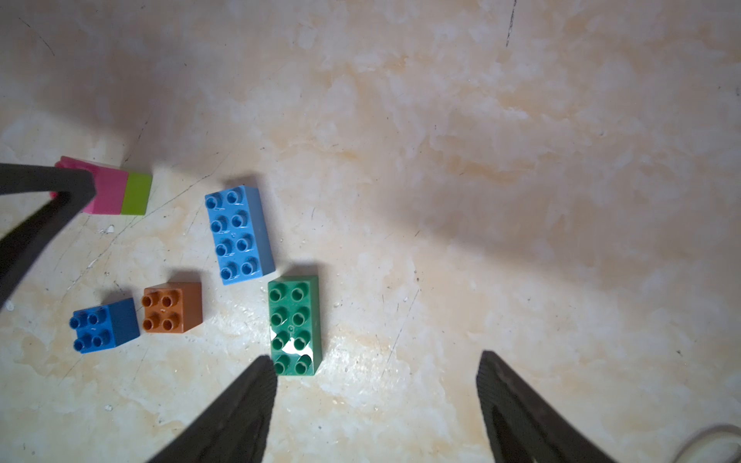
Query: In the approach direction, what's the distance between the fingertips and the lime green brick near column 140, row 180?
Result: 137 mm
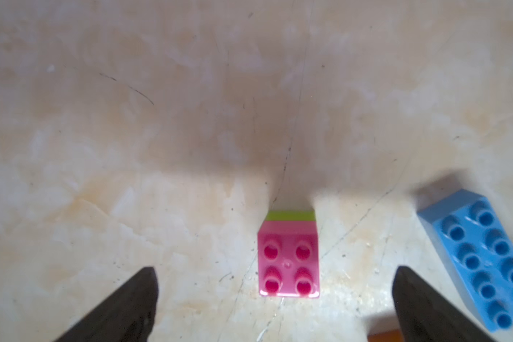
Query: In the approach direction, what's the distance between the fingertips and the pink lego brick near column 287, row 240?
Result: 29 mm
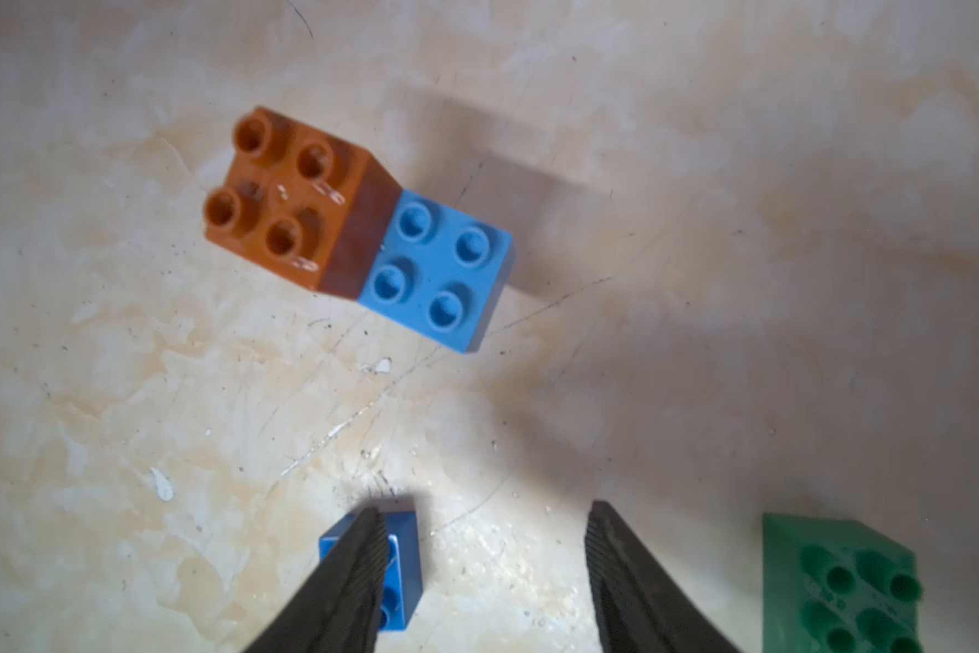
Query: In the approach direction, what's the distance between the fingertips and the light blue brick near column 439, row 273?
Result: 29 mm
